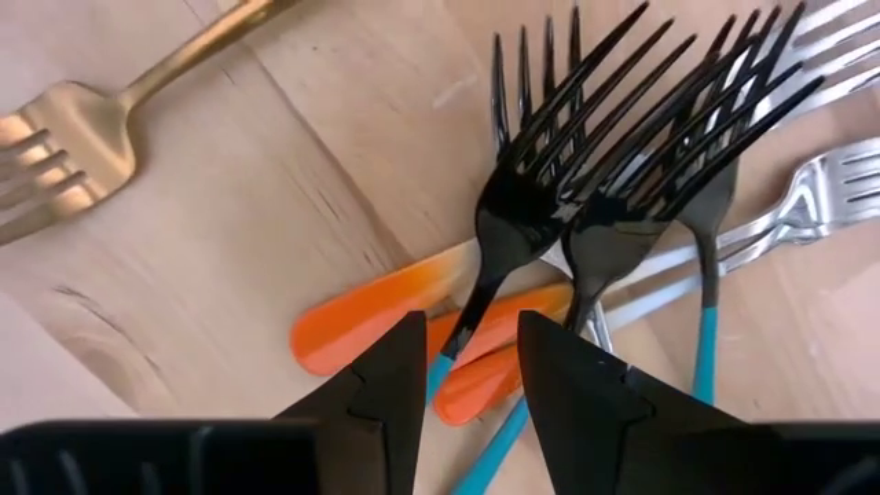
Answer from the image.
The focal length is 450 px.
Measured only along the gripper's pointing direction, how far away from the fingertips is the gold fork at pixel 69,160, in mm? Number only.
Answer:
14
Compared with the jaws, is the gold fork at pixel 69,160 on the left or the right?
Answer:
left
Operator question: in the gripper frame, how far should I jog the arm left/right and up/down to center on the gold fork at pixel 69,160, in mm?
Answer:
left: 101; up: 38
